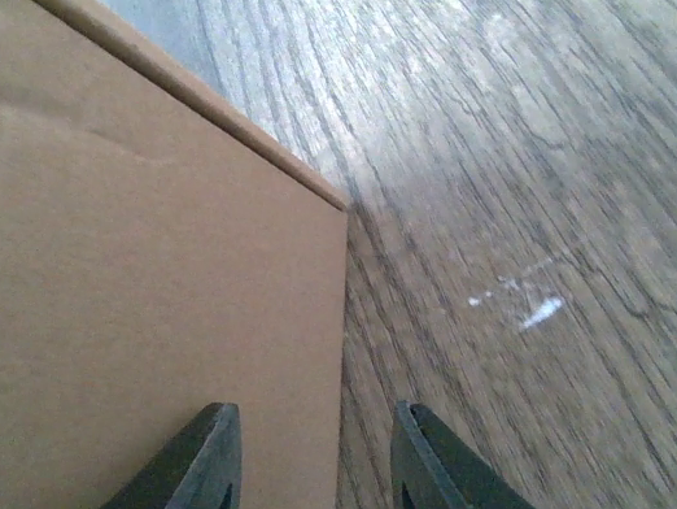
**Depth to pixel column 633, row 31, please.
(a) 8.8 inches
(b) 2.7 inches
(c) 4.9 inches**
(c)

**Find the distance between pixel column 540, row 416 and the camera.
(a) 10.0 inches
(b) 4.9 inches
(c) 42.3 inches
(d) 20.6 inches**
(b)

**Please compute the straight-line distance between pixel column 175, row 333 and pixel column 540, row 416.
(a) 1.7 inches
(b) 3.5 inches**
(b)

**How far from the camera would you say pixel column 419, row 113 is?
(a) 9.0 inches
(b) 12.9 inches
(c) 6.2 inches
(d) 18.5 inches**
(c)

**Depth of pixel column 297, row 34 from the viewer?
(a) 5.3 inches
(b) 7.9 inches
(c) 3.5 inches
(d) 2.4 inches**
(b)

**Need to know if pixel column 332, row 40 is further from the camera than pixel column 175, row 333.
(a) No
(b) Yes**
(b)

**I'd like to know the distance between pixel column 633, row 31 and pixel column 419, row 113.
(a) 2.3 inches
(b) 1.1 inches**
(a)

